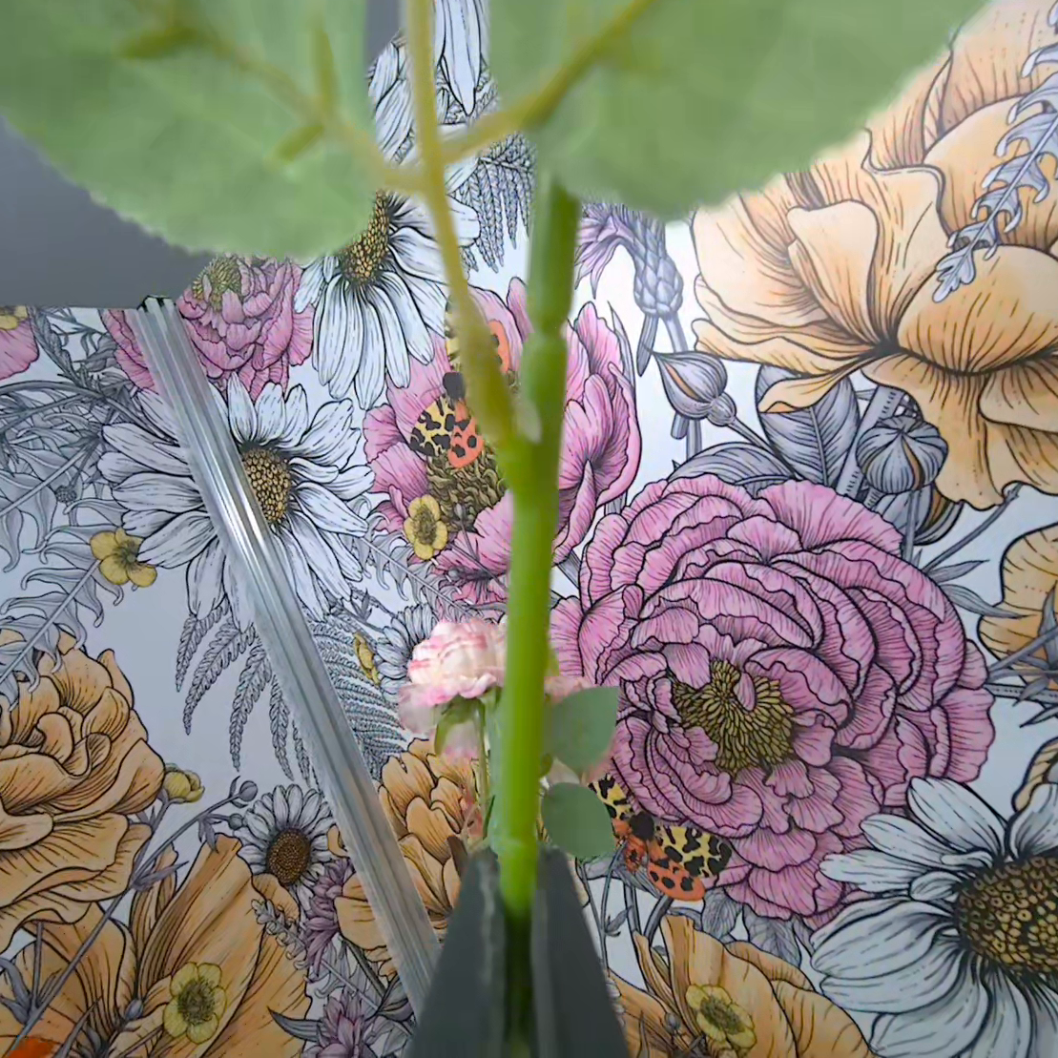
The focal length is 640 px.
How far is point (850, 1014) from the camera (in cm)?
52.6
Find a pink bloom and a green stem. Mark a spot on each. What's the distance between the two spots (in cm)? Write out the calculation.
Pink bloom: at (787, 658), depth ≈ 50.1 cm
Green stem: at (558, 209), depth ≈ 7.0 cm
Gap across the image ≈ 24.5 cm
Depth gap = 50.1 − 7.0 = 43.1 cm
Total distance = √(gap across the image² + depth gap²) = √(24.5² + 43.1²) = 49.6 cm
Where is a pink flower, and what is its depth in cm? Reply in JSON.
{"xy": [444, 503], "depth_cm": 65.5}
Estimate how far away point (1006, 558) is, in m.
0.413
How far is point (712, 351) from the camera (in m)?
0.487
